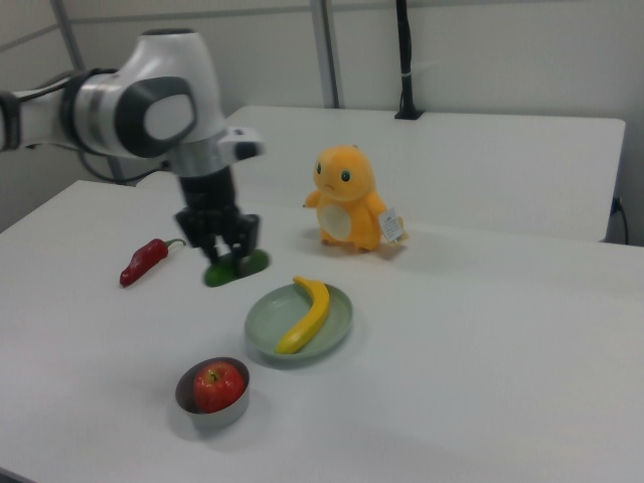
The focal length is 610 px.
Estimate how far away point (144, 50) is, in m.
0.717
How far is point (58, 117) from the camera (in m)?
0.726
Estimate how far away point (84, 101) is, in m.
0.703
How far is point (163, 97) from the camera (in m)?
0.696
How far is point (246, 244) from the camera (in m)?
0.865
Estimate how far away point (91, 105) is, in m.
0.695
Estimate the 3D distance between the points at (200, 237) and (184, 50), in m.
0.277
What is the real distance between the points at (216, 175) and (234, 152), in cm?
4.1
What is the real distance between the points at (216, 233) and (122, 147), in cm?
22.4
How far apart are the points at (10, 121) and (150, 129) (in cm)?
15.1
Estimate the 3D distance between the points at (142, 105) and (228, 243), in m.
0.255
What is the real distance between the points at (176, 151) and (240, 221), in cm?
13.5
